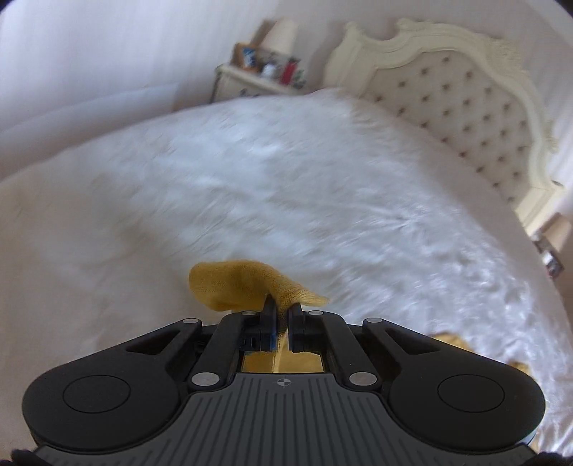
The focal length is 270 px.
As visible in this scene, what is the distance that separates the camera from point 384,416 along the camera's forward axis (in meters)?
0.046

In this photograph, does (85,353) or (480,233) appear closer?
(85,353)

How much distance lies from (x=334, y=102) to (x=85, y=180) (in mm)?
1063

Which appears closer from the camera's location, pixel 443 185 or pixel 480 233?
pixel 480 233

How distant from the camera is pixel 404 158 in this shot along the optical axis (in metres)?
0.969

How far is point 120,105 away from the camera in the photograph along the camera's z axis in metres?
0.873

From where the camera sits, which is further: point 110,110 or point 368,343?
point 110,110

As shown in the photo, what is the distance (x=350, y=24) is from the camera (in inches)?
45.21

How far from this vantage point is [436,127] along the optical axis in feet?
4.201

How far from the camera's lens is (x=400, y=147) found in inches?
40.60

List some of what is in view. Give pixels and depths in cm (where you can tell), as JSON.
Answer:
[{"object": "tufted headboard", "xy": [458, 104], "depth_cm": 114.7}, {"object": "cuff", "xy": [247, 283]}, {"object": "cluttered nightstand", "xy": [258, 82], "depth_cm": 127.1}]

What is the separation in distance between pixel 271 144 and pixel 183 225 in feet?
1.077

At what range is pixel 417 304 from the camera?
364mm

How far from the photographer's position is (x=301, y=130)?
2.142 feet

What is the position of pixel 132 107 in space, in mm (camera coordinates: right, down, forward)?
(-673, -588, 940)

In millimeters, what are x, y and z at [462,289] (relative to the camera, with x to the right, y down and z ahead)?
(372, 104, 457)

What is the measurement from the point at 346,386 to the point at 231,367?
31mm

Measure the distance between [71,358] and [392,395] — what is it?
20.3 cm
